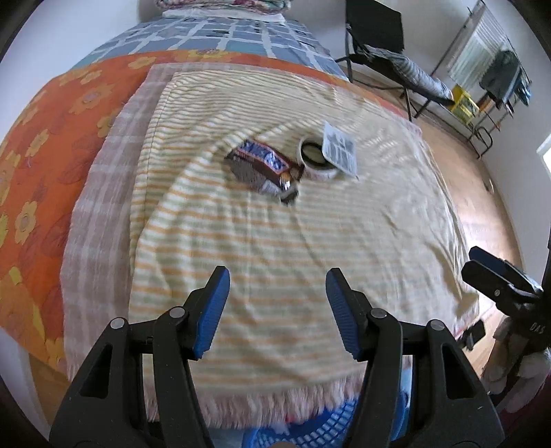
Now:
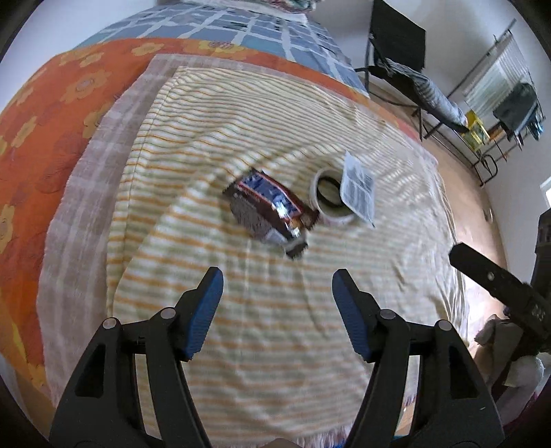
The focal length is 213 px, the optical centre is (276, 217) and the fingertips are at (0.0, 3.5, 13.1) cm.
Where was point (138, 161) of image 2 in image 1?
[152, 145]
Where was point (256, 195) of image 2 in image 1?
[250, 156]
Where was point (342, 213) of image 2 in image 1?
[326, 168]
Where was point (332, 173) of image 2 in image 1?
[315, 139]
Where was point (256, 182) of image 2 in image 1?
[250, 146]
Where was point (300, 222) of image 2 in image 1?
[290, 175]
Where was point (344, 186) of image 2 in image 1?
[325, 146]
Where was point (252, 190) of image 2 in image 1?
[248, 153]
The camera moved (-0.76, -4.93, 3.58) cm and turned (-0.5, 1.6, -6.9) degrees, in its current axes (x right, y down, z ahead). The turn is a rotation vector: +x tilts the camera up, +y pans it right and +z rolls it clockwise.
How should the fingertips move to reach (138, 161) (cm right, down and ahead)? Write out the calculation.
In image 1: (152, 145)
Lens distortion: too large to triangulate
Estimated depth ≈ 16.7 cm
Right of the camera ≈ -13.2 cm
Down from the camera ≈ -5.4 cm
Offset = (right, down, depth) − fingertips = (-13.2, -5.4, 16.7) − (0.0, 3.5, 13.1) = (-13.2, -8.9, 3.6) cm
Would the fingertips close on that exact spot? no
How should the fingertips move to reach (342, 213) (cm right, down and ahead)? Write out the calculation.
In image 1: (326, 168)
Lens distortion: small
With the camera's turn undone = (326, 168) rotated by (0.5, -1.6, 6.9) degrees = (325, 172)
Shift in y = 172 − 213 = -41 px
Pixels from centre = 172 − 217 = -45 px
Depth = (focal length × move down − pixels from centre × move ahead) / shift = (213 × (-4.93) − (-45) × 3.58) / (-41) = (-1050.09 − (-161.1)) / (-41) = -888.99 / (-41) = 21.7 cm
Right of the camera ≈ 7.0 cm
Down from the camera ≈ -0.5 cm
Offset = (right, down, depth) − fingertips = (7.0, -0.5, 21.7) − (0.0, 3.5, 13.1) = (7.0, -4.0, 8.6) cm
Would the fingertips close on that exact spot? no
